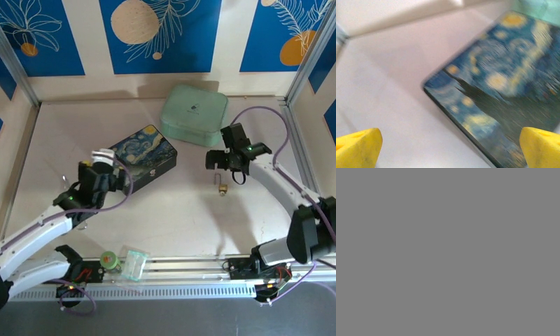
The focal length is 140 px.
Q1. Am I, at my fingertips, closer than 30 centimetres to the painted box at pixel [504, 87]?
A1. yep

